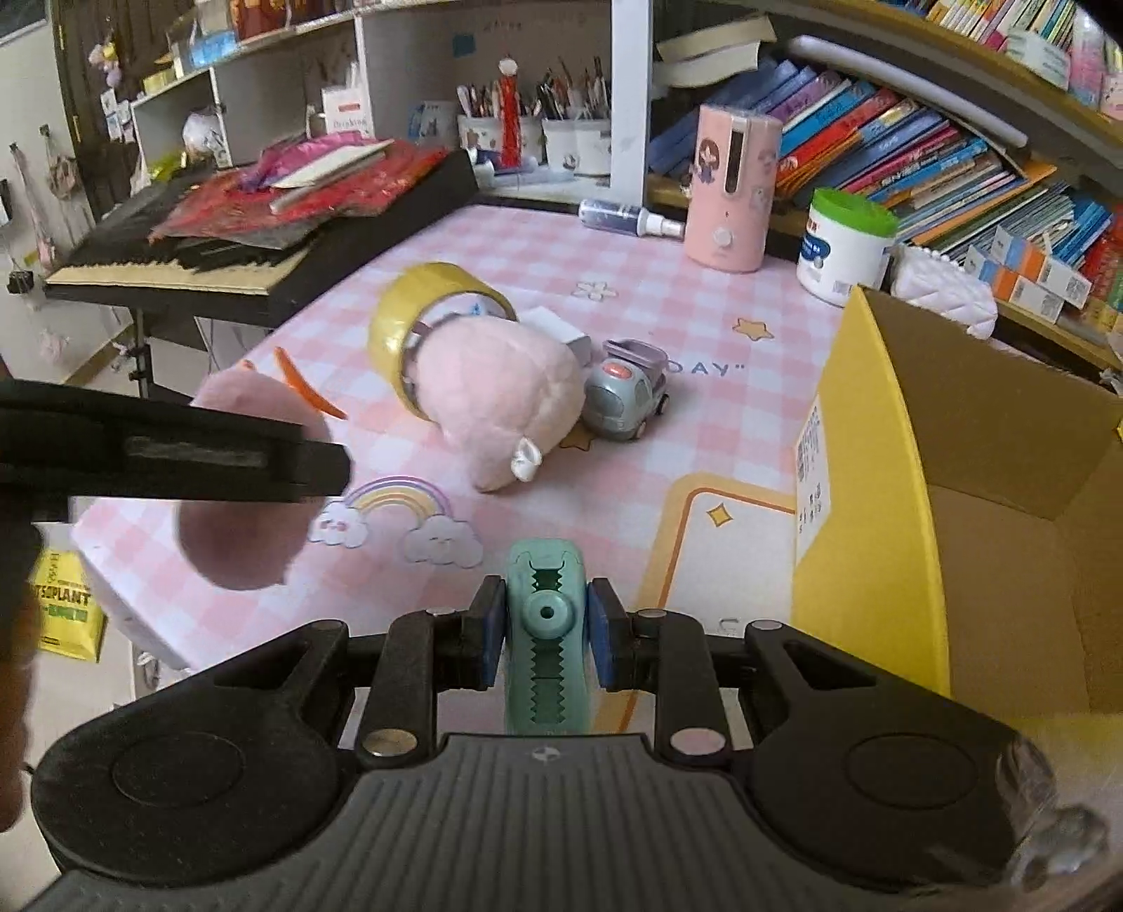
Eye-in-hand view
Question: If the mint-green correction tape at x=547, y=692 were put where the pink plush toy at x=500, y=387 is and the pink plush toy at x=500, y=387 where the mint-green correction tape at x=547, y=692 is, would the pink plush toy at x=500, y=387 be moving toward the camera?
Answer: yes

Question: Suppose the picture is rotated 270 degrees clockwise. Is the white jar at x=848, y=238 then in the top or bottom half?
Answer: top

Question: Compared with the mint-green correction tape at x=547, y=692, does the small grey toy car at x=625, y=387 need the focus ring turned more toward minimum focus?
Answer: no

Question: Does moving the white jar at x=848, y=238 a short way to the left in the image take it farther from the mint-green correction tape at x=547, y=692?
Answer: no

